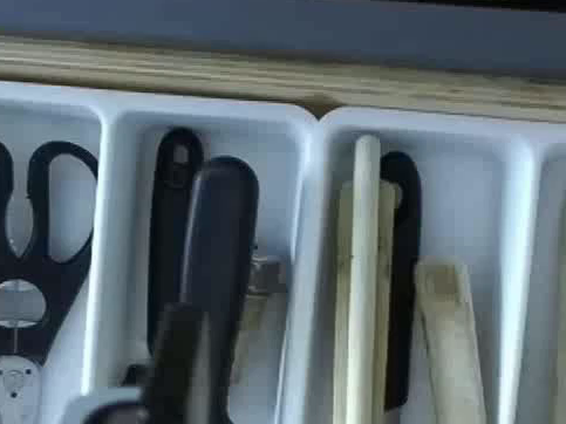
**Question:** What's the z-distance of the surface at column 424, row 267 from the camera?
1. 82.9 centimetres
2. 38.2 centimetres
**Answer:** 2.

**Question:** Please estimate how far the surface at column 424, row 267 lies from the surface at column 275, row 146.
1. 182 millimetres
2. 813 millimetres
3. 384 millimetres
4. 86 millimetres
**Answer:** 4.

